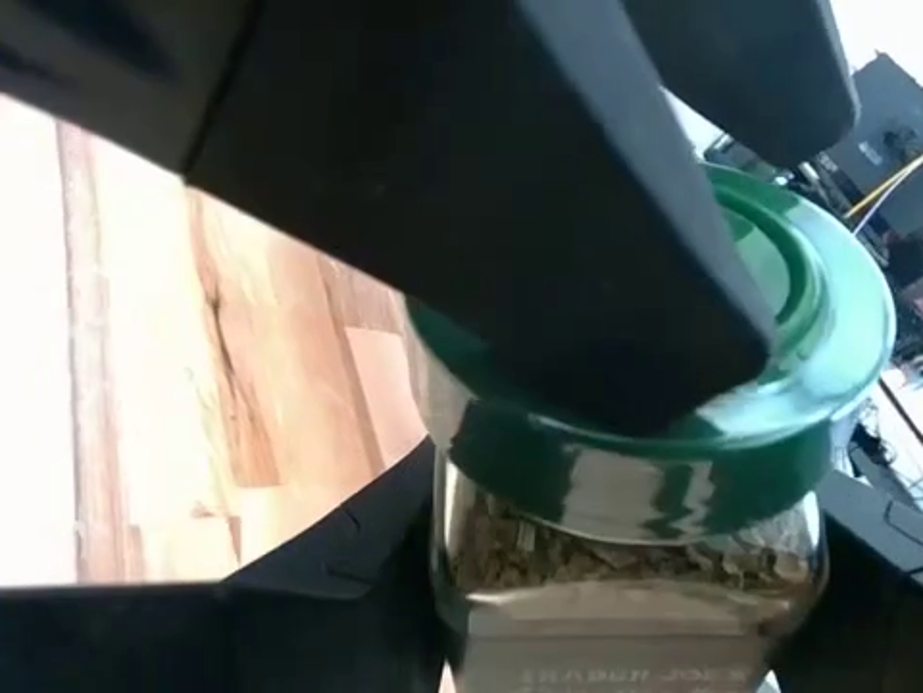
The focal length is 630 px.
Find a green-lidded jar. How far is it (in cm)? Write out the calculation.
Position in the image: (629, 566)
Edges: (439, 455), (852, 418)
Apparent span = √((852 - 439)² + (455 - 418)²) = 415 px
Actual span ≈ 4.0 cm
Distance from the camera = focal length · actual span / apparent span = 630 · 4.0 / 415 = 6.1 cm
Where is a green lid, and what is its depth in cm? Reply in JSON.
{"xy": [689, 482], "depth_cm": 5.6}
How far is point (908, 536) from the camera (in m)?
0.07
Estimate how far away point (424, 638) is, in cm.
7.5
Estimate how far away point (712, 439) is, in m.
0.05
